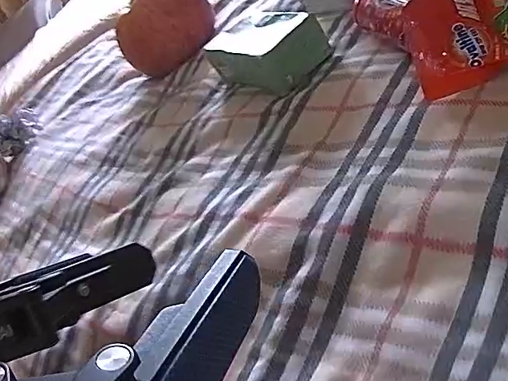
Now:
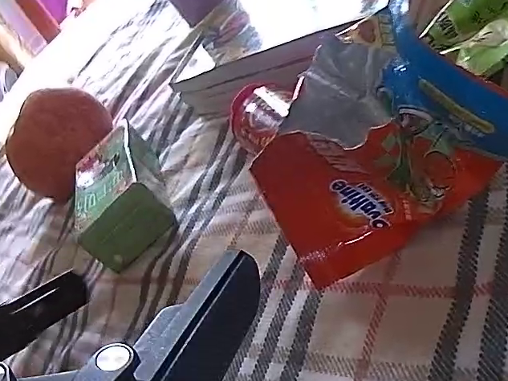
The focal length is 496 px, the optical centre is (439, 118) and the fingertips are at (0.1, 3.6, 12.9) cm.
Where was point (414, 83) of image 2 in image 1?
out of view
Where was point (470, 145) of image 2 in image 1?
out of view
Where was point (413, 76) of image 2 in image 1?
out of view
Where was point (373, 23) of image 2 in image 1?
out of view
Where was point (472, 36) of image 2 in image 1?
out of view
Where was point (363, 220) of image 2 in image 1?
[465, 58]
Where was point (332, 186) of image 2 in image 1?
[453, 27]
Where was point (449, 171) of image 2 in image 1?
out of view
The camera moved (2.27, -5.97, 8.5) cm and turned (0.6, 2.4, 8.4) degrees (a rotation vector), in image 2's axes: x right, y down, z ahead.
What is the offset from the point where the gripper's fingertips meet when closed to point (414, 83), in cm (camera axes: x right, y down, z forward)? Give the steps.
Same point in image 1: out of view, so can't triangulate
Depth ≈ 14.4 cm
Right of the camera = (x − centre x) × depth / focal length = (414 − 439) × 14.4 / 496 = -0.7 cm
Down from the camera = (y − centre y) × depth / focal length = (83 − 118) × 14.4 / 496 = -1.0 cm
From the fingertips = (right, down, depth) − fingertips = (-0.7, -1.0, 14.4) − (0.1, 3.6, 12.9) = (-0.8, -4.6, 1.5) cm
Is that point where the fingertips would close? no
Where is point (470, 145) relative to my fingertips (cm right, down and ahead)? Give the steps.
Same point in image 1: out of view, so can't triangulate
Depth ≈ 15.2 cm
Right of the camera = (x − centre x) × depth / focal length = (470 − 439) × 15.2 / 496 = 0.9 cm
Down from the camera = (y − centre y) × depth / focal length = (145 − 118) × 15.2 / 496 = 0.8 cm
From the fingertips = (right, down, depth) − fingertips = (0.9, 0.8, 15.2) − (0.1, 3.6, 12.9) = (0.8, -2.8, 2.3) cm
Is that point where the fingertips would close? no
